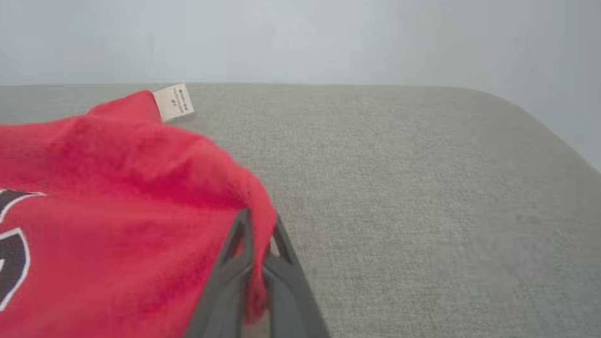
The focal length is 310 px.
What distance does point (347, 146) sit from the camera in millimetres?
274

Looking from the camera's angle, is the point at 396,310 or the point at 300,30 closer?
the point at 396,310

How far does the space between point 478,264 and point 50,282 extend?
237 millimetres

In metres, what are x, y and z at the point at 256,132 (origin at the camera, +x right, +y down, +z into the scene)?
(-0.039, -0.033, 0.280)

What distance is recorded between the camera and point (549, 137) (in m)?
0.339

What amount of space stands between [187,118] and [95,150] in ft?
0.390

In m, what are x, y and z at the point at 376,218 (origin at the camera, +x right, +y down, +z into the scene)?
(0.050, 0.033, 0.208)

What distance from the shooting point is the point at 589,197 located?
255mm

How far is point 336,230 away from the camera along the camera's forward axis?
0.642 feet

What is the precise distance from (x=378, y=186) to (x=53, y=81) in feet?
1.902

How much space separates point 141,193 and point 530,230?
9.95 inches

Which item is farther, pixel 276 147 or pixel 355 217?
pixel 276 147

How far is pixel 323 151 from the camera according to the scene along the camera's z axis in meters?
0.263

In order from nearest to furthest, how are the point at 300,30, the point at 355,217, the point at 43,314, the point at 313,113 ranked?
the point at 43,314 < the point at 355,217 < the point at 313,113 < the point at 300,30

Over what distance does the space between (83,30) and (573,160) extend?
649 millimetres

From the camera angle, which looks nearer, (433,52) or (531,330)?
(531,330)

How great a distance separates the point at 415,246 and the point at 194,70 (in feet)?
1.525

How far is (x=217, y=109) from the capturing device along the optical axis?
313 millimetres

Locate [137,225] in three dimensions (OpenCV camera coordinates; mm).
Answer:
(-86, 29, 154)

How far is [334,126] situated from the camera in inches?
11.86

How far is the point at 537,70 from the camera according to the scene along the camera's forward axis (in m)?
0.563

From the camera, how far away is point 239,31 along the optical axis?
49.9 centimetres

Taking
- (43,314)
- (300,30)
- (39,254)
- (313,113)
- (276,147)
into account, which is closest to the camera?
(43,314)
